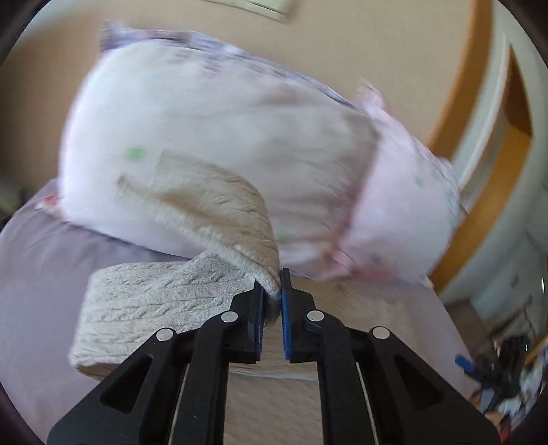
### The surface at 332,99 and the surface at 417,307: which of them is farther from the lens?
surface at 417,307

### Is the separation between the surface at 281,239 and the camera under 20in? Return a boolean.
true

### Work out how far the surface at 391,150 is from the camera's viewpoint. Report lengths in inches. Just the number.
15.0

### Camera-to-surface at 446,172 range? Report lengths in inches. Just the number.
16.5

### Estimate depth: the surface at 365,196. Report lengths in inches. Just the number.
15.9

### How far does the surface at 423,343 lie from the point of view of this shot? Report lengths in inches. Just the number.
12.8

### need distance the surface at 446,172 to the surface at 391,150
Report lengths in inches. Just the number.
8.8

